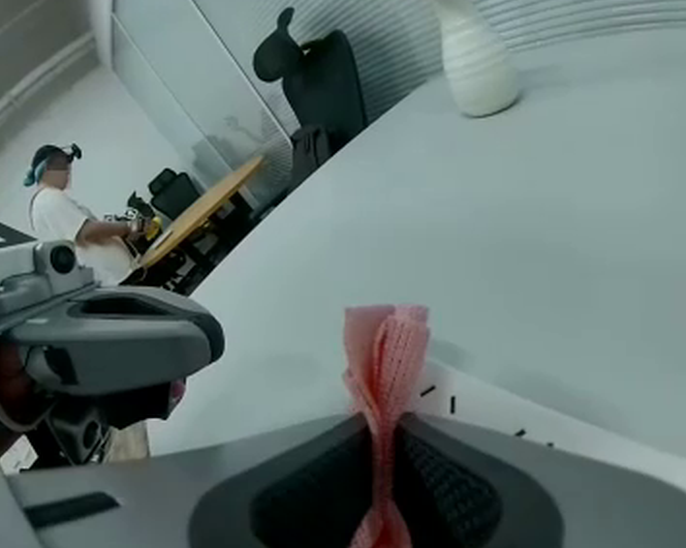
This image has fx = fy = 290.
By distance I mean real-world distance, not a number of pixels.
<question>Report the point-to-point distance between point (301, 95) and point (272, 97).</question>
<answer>0.554 m</answer>
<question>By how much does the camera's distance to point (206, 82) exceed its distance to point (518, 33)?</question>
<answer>1.225 m</answer>
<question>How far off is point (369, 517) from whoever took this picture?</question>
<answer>0.095 m</answer>
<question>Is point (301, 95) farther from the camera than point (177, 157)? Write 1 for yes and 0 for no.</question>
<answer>0</answer>
